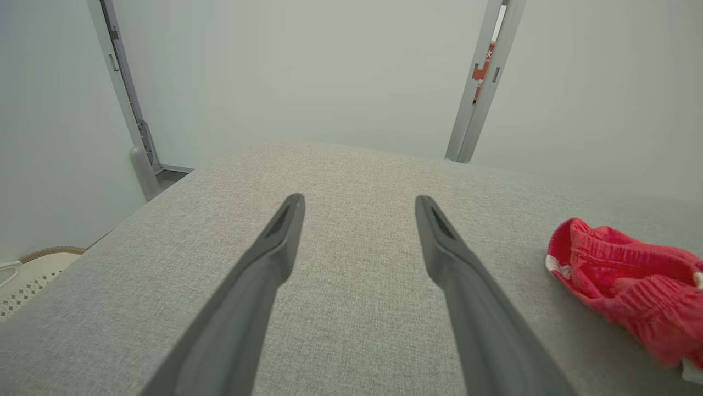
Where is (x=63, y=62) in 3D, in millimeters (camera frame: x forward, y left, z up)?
(478, 547, 241)

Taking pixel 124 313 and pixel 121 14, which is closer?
pixel 124 313

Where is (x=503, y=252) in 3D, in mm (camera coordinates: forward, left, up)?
(273, -157, -65)

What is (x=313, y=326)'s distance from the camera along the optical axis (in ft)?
0.665

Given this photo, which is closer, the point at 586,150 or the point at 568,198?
the point at 568,198

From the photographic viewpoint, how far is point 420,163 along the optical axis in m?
0.452

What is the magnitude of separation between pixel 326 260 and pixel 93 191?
65.3 centimetres

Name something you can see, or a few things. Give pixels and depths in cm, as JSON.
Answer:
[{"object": "garment", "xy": [620, 275], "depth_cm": 20.5}]

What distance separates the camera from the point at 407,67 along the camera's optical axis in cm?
68.4

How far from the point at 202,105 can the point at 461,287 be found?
934mm

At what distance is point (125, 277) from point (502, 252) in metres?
0.357

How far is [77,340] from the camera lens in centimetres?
18.4

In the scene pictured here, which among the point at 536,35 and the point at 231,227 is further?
the point at 536,35

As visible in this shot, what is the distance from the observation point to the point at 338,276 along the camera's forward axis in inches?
9.41

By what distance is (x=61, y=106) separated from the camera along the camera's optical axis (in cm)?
48.9

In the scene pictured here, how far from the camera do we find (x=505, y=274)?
0.251m

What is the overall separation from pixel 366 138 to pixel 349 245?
0.569 m

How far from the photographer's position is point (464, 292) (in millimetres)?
68
